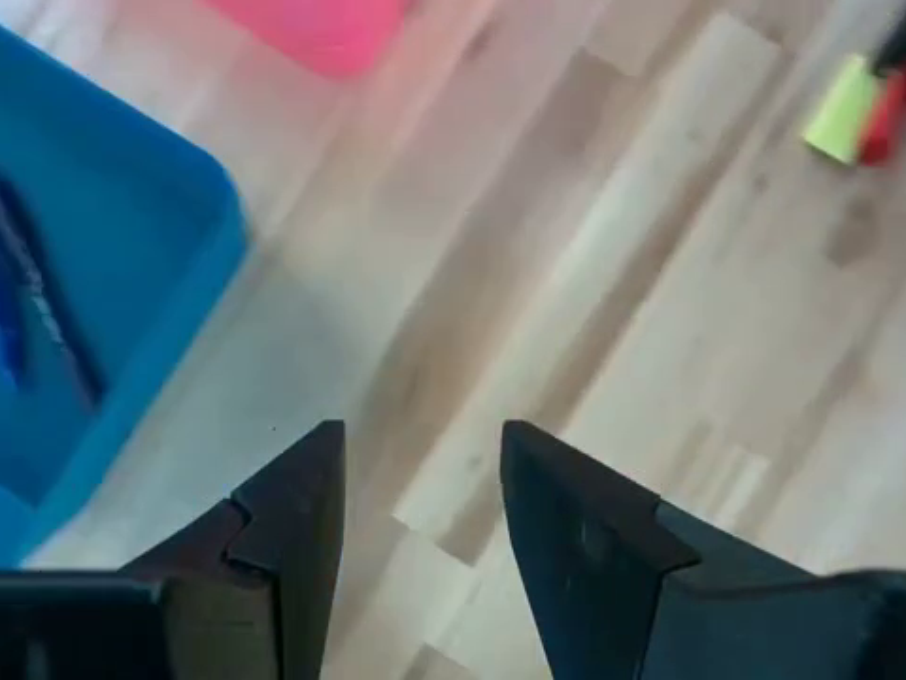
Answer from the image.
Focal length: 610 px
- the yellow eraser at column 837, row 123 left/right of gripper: right
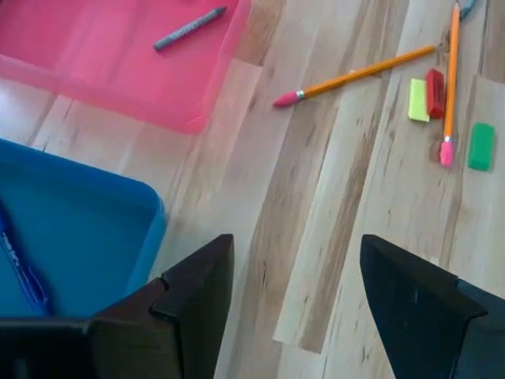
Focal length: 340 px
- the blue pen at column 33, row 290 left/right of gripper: left
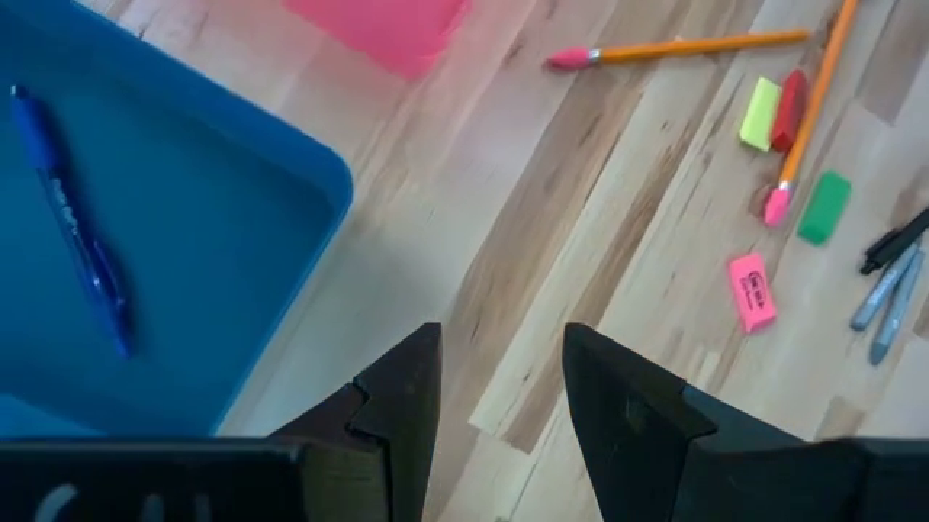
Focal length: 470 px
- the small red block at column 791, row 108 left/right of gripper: right
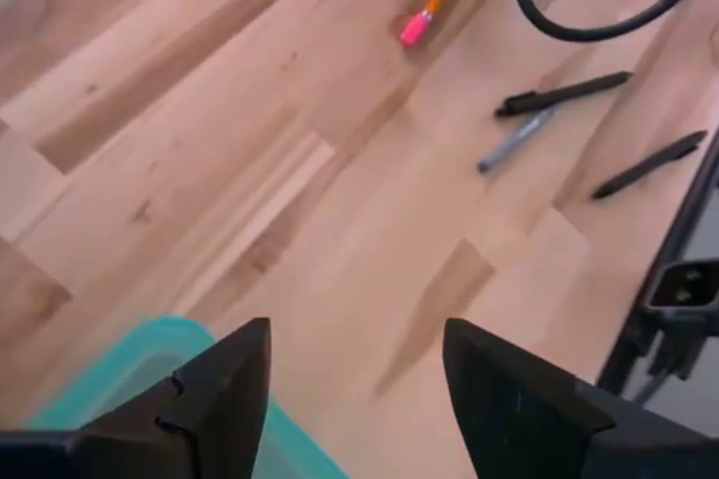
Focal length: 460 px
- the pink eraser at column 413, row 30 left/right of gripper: right
